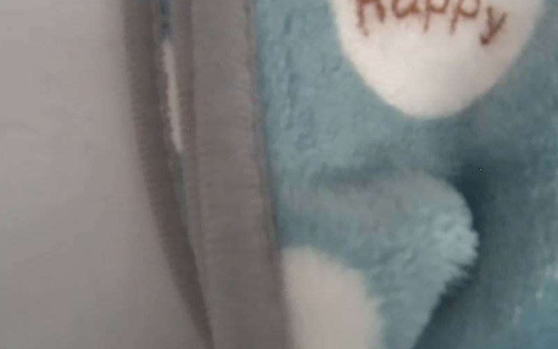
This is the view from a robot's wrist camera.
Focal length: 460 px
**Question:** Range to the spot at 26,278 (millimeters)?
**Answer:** approx. 91 mm

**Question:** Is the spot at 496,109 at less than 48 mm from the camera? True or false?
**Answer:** false

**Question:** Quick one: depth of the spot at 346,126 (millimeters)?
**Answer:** approx. 76 mm

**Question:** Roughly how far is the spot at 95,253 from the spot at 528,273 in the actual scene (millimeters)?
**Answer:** approx. 80 mm

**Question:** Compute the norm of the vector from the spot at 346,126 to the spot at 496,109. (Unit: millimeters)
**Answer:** approx. 28 mm

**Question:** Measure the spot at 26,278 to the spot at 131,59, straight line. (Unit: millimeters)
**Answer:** approx. 46 mm

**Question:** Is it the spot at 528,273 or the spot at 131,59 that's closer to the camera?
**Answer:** the spot at 528,273

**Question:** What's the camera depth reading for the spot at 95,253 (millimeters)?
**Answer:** approx. 96 mm

